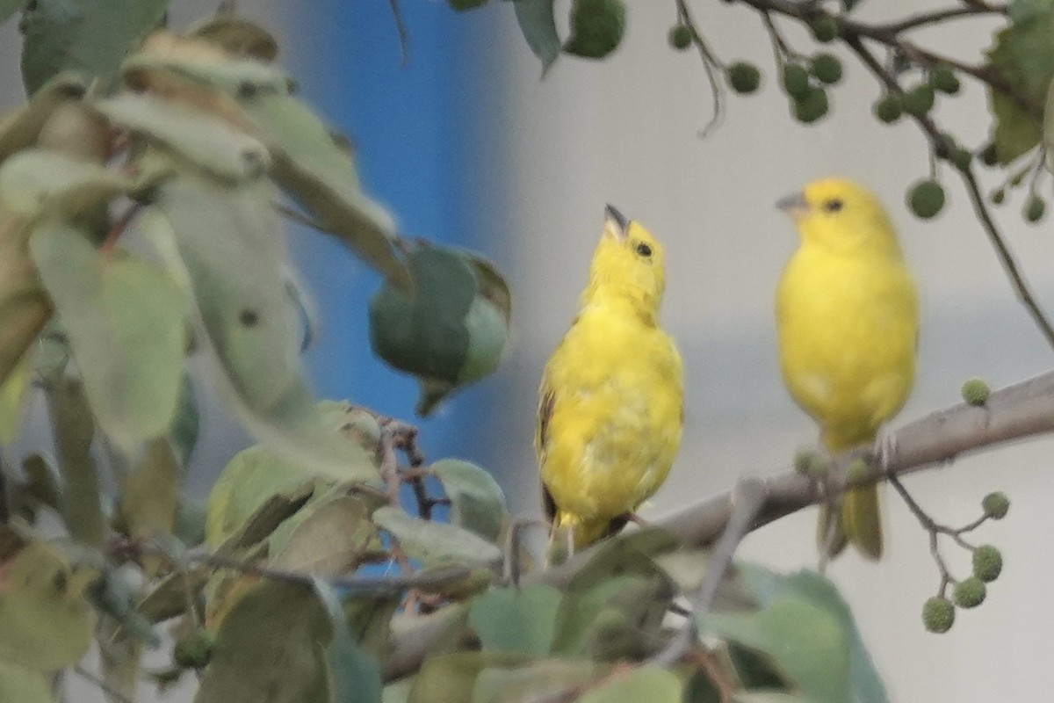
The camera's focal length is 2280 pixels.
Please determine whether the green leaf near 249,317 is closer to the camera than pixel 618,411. yes
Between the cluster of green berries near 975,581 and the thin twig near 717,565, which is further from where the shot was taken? cluster of green berries
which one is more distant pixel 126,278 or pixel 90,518 pixel 90,518
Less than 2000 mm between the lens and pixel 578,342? yes
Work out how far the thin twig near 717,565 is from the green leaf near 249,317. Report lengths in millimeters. 197
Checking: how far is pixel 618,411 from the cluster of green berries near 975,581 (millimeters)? 352
